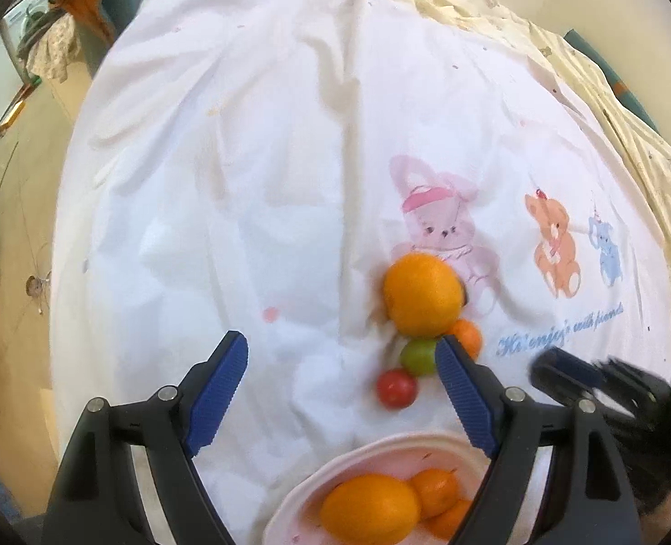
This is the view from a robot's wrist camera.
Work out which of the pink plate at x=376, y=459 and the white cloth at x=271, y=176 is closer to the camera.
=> pink plate
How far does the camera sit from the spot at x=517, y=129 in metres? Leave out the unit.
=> 0.298
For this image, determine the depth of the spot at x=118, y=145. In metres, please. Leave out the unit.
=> 0.161
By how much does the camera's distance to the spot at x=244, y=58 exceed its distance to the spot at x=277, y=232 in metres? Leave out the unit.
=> 0.038
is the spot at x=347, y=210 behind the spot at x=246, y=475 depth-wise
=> yes
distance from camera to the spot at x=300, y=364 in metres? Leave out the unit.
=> 0.179
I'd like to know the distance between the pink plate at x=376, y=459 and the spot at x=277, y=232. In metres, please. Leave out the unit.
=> 0.174
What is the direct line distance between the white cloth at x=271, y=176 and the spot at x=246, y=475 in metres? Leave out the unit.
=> 0.218
